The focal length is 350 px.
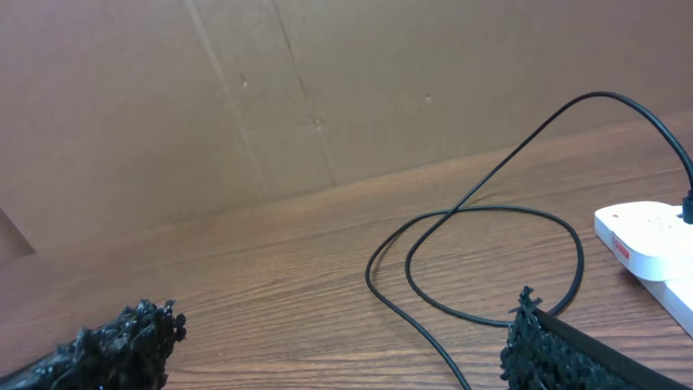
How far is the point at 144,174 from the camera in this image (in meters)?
0.726

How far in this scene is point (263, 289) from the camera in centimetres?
44.3

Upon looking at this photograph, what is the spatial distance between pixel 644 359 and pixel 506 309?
0.306 ft

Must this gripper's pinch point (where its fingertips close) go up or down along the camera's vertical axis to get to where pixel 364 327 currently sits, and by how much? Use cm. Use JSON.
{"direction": "down", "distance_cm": 9.4}

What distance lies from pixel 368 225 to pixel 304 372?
231mm

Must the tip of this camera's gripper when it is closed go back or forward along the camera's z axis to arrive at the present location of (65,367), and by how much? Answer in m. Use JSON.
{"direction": "back", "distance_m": 0.035}

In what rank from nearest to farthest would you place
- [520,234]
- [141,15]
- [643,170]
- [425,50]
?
[520,234] < [643,170] < [425,50] < [141,15]

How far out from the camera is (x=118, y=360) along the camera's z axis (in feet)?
0.239

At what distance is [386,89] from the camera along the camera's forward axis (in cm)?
58.0

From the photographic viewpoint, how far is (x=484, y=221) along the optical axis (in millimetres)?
425

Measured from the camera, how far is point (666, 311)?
0.849 feet

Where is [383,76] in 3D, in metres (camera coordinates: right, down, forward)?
(0.066, -0.190, 0.571)

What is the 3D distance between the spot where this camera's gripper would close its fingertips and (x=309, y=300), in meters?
0.317

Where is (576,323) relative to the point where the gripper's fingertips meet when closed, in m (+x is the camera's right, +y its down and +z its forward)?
(0.183, 0.067, 0.177)

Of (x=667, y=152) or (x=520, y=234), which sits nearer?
(x=520, y=234)

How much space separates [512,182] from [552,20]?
246 millimetres

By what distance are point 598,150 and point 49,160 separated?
3.348 ft

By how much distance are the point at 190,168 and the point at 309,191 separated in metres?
0.246

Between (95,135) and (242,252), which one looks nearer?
(242,252)

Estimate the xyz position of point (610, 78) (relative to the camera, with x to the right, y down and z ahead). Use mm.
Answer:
(402, -173, 523)

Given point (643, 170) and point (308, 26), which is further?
point (308, 26)

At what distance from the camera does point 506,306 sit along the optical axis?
12.08 inches

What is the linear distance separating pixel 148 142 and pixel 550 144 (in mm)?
724

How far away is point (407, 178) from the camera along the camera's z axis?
59.9 centimetres

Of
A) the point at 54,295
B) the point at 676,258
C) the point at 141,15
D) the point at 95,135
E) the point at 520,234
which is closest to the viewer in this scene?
the point at 676,258

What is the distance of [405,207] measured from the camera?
0.512 metres

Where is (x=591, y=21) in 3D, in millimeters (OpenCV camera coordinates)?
(355, -246, 496)
